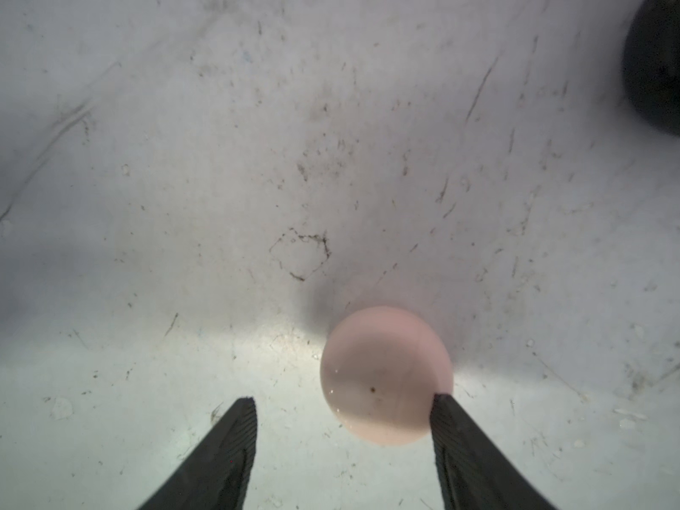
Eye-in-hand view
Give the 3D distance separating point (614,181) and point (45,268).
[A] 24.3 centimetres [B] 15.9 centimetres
[A]

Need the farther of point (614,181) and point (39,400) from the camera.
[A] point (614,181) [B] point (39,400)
[B]

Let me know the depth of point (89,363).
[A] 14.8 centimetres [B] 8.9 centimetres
[A]

